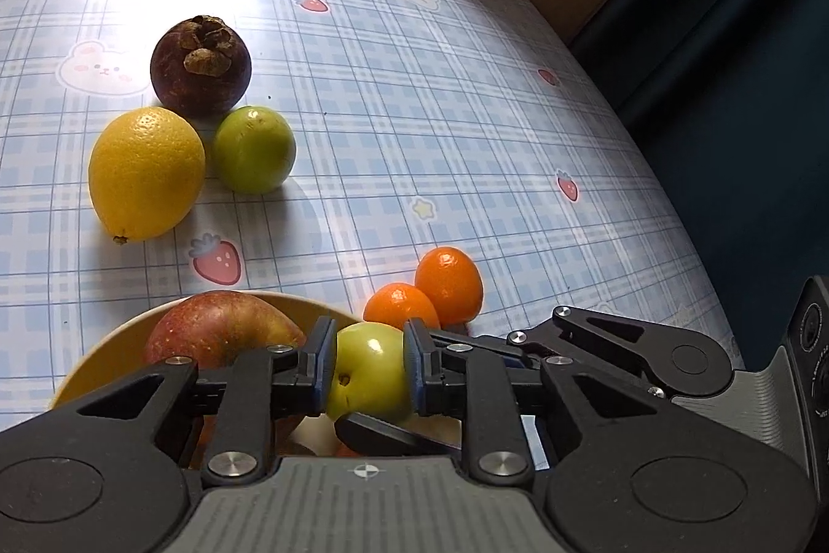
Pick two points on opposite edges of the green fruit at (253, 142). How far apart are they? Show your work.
Real size ≈ 4.5 cm
Edge pixels: (253, 106), (253, 194)
Size in the image = 194 - 106 = 88 px
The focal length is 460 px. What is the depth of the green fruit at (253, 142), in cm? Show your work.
Distance = focal length * real size / size in the image = 460 * 4.5 / 88 = 23.5 cm
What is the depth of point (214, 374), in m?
0.09
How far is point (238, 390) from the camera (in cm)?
8.2
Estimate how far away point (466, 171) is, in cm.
33.0
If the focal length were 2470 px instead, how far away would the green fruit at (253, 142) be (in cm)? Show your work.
Distance = focal length * real size / size in the image = 2470 * 4.5 / 88 = 126.3 cm
